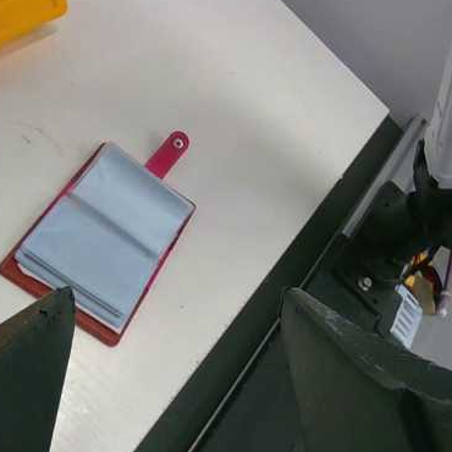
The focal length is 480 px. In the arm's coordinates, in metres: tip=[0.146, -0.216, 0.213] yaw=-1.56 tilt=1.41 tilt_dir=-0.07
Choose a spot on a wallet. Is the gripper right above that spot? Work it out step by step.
Wallet: at (103, 241)
Spot straight below the gripper: (36, 406)
Error right in the picture ~ 0.032 m
Error up in the picture ~ 0.128 m
Picture right, in the arm's axes = (cos(yaw), sin(yaw)) = (cos(-1.56), sin(-1.56)) = (0.011, -1.000)
Picture up, in the arm's axes = (-sin(yaw), cos(yaw)) = (1.000, 0.011)
Move = error right * picture right + error up * picture up = 0.032 * (0.011, -1.000) + 0.128 * (1.000, 0.011) = (0.128, -0.031) m
New position = tip + move = (0.146, -0.216) + (0.128, -0.031) = (0.274, -0.247) m
Length of the move = sqrt(0.128**2 + (-0.031)**2) = 0.132 m
Lined up (within 0.02 m)? 0.132 >= 0.02, so no
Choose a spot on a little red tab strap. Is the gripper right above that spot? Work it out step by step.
Little red tab strap: at (166, 156)
Spot straight below the gripper: (36, 406)
Error right in the picture ~ 0.087 m
Error up in the picture ~ 0.232 m
Picture right, in the arm's axes = (cos(yaw), sin(yaw)) = (cos(-1.56), sin(-1.56)) = (0.011, -1.000)
Picture up, in the arm's axes = (-sin(yaw), cos(yaw)) = (1.000, 0.011)
Move = error right * picture right + error up * picture up = 0.087 * (0.011, -1.000) + 0.232 * (1.000, 0.011) = (0.233, -0.084) m
New position = tip + move = (0.146, -0.216) + (0.233, -0.084) = (0.379, -0.300) m
Length of the move = sqrt(0.233**2 + (-0.084)**2) = 0.248 m
Lined up (within 0.02 m)? 0.248 >= 0.02, so no
